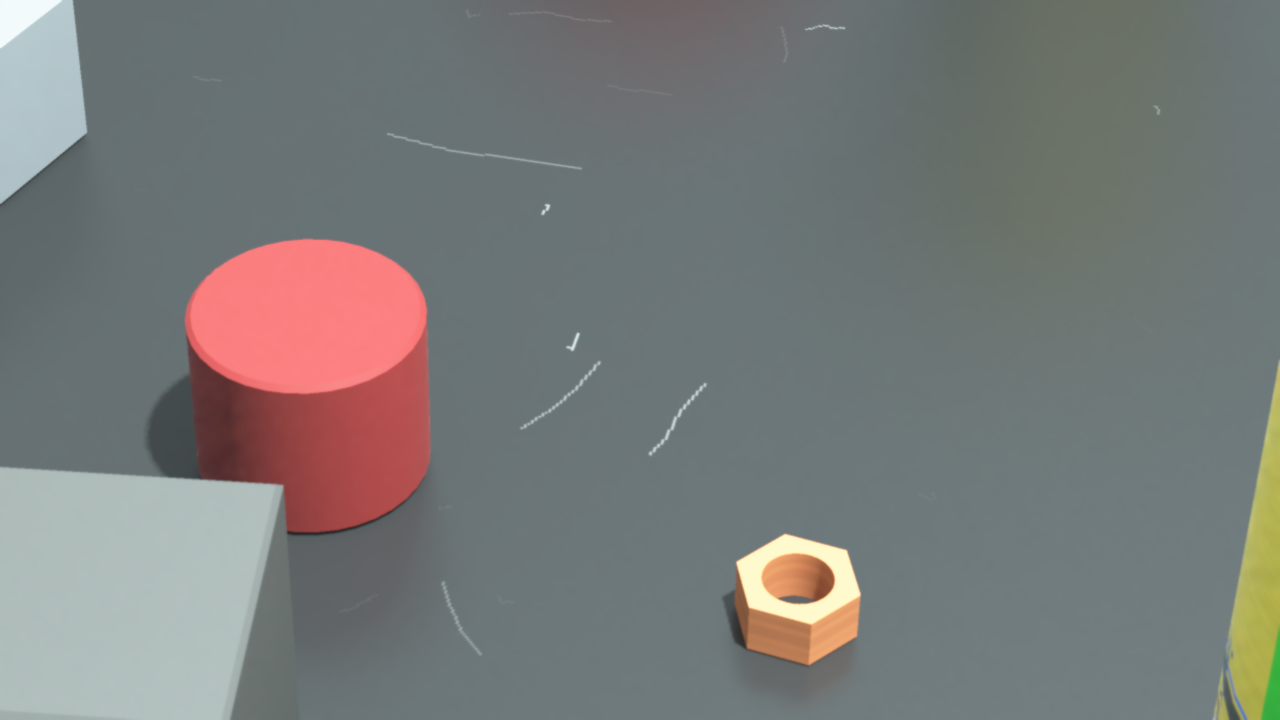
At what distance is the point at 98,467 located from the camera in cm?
50.5

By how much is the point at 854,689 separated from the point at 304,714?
0.077 metres

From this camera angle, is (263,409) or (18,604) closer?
(18,604)

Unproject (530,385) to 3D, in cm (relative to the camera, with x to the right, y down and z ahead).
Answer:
(-1.7, 0.4, 52.2)

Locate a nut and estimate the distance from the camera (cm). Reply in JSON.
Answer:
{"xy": [803, 578], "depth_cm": 48.5}

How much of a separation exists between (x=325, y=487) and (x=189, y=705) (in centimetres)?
10.4

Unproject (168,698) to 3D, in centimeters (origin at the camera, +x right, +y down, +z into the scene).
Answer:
(-5.4, 3.9, 38.8)

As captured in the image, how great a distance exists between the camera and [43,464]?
506 millimetres

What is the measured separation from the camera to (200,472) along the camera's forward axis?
50.3 cm

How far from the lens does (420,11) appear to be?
59.9 centimetres

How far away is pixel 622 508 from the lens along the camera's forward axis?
0.501m

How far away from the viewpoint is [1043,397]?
0.522 metres

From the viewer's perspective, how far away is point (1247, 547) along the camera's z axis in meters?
0.376

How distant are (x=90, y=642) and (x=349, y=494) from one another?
0.328ft

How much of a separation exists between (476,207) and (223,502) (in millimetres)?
151

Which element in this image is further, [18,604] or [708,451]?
[708,451]

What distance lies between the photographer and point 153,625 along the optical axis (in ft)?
1.302

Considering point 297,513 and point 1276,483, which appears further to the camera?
point 297,513
